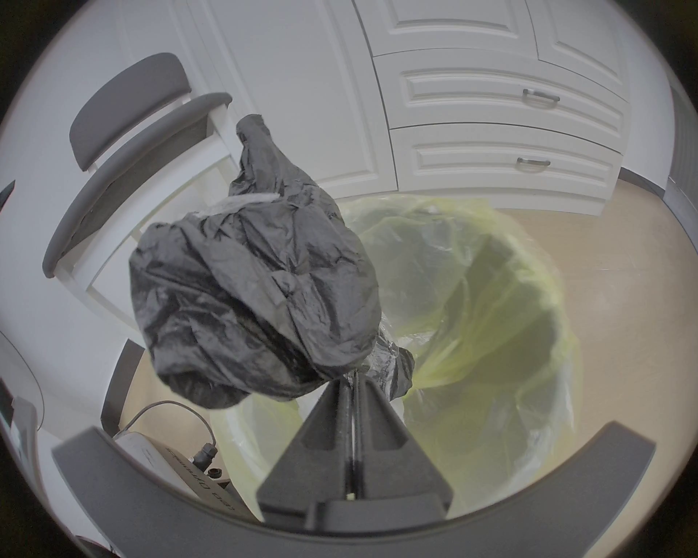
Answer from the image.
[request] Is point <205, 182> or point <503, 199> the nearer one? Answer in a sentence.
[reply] It looks like point <503, 199> is nearer.
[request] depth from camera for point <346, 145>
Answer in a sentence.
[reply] The camera is 44.6 cm from point <346, 145>.
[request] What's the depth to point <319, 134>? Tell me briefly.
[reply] Approximately 43.1 cm.
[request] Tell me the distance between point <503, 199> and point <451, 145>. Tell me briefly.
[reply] Just about 24.0 cm.
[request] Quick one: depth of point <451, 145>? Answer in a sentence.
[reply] The camera is 38.2 cm from point <451, 145>.
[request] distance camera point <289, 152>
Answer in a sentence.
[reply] The depth is 48.1 cm.
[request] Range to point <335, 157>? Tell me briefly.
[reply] 47.9 cm or so.
